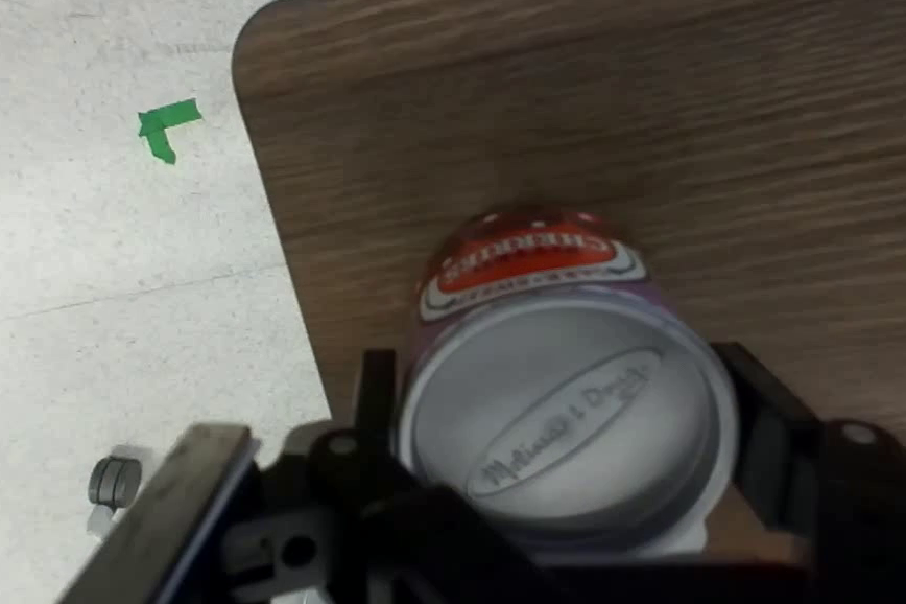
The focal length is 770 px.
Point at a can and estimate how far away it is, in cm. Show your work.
Position in the image: (568, 412)
Endpoints: (411, 358), (737, 412)
Apparent size = √((737 - 411)² + (412 - 358)²) = 330 px
Actual size ≈ 6.0 cm
Distance = focal length · actual size / apparent size = 770 · 6.0 / 330 = 14.0 cm
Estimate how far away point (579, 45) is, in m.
0.159
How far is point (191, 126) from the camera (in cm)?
88.1
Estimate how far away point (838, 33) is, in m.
0.155
